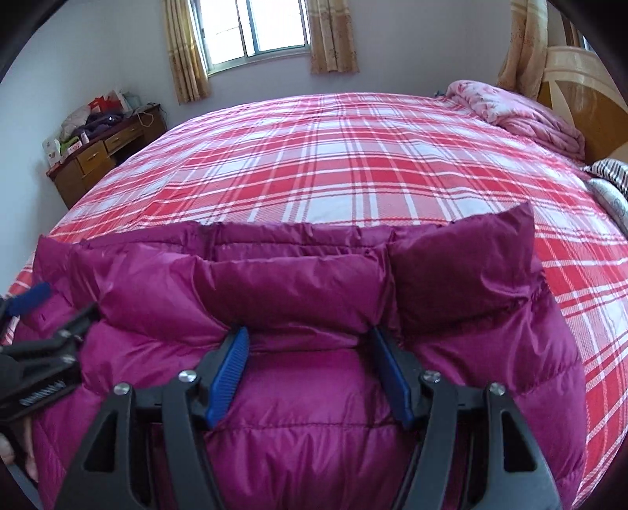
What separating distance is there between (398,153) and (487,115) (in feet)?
1.902

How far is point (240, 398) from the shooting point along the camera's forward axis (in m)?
0.094

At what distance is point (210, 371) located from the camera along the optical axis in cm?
8.2

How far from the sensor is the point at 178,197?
0.298 meters

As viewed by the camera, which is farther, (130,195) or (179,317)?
(130,195)

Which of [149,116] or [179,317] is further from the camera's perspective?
[149,116]

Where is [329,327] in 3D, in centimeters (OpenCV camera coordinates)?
(1.1, 2.9, 11.5)

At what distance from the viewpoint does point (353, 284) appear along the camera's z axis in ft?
0.365

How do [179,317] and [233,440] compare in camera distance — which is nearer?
[233,440]

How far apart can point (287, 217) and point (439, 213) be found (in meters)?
0.148

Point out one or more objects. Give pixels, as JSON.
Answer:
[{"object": "wooden headboard", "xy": [580, 79]}, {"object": "pink quilt", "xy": [522, 110]}]

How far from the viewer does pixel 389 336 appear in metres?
0.105

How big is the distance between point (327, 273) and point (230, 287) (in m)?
0.047

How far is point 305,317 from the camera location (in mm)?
112

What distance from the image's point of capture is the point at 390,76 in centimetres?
133.3

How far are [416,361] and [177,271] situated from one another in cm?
12.4

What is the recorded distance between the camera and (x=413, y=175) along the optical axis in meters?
0.256

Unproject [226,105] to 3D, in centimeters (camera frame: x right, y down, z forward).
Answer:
(-70.2, -141.9, 166.7)
